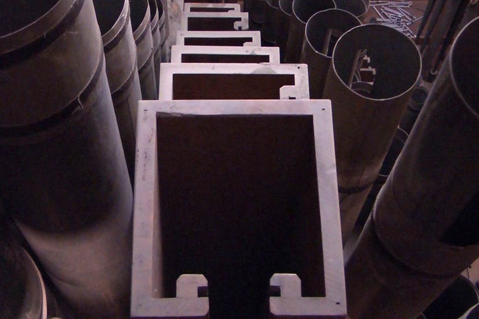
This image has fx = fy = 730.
<question>Work out how far the circular pipe opening @ (382, 57) is from the camera's viewpoint. Tell me briefly.</question>
<answer>The range from the camera to the circular pipe opening @ (382, 57) is 116.7 cm.</answer>
<question>What would you say the width of the circular pipe opening @ (382, 57) is? Tell me briefly.</question>
<answer>The true width of the circular pipe opening @ (382, 57) is 13.9 cm.</answer>
